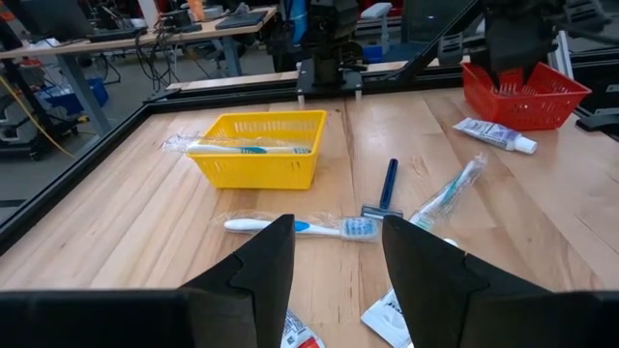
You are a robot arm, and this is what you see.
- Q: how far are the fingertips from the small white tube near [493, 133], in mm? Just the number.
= 377
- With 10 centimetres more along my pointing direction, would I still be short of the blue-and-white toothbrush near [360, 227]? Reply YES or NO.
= YES.
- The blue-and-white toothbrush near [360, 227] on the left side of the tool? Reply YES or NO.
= NO.
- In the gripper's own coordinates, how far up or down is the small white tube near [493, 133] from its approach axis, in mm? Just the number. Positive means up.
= -30
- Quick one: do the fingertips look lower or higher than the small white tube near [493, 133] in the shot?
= Lower.
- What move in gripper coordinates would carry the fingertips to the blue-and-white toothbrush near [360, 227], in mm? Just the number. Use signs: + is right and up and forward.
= [35, -91, 166]
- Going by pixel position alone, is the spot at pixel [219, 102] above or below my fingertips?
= Above.
